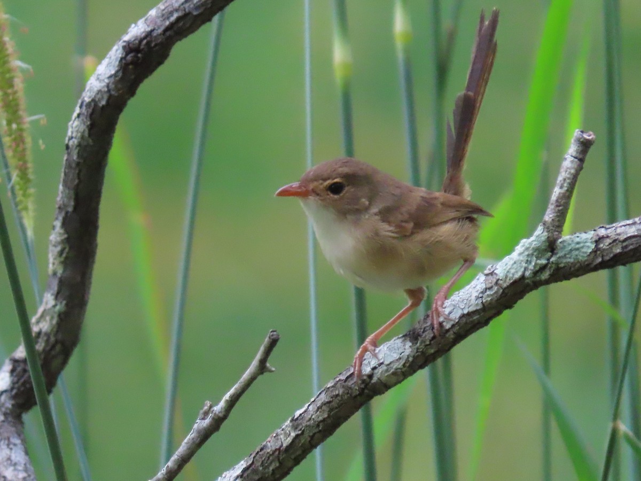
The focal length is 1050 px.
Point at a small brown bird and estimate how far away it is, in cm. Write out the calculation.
Pixel: (401, 211)
Edge pixels: (355, 373), (496, 12)
Size in the image = √((496 − 355)² + (373 − 12)²) = 388 px
Real size ≈ 11.7 cm
Distance = focal length × real size ÷ size in the image = 1050 × 11.7 ÷ 388 = 31.7 cm
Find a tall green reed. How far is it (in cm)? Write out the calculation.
Pixel: (188, 238)
Edge pixels: (163, 465), (224, 10)
Size in the image = √((224 − 163)² + (465 − 10)²) = 459 px
Real size ≈ 14.3 cm
Distance = focal length × real size ÷ size in the image = 1050 × 14.3 ÷ 459 = 32.7 cm
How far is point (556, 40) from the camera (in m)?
0.29
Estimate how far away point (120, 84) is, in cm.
28.0
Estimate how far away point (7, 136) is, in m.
0.27
